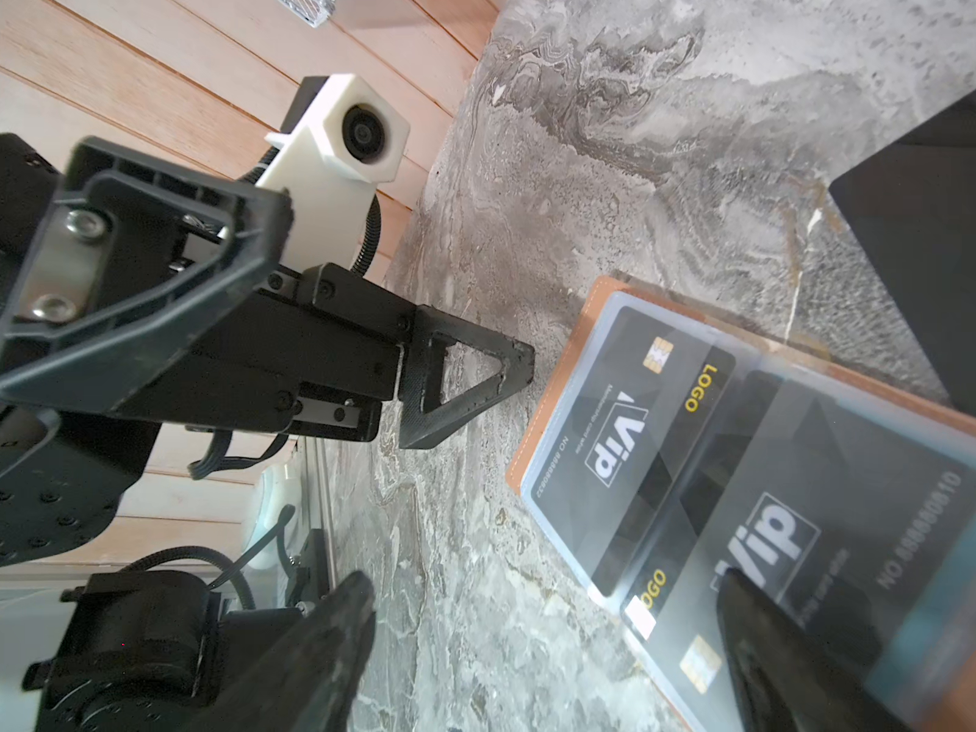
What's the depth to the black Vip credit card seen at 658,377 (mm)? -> I'd say 146 millimeters.
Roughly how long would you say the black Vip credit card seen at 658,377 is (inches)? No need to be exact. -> Best guess, 3 inches.
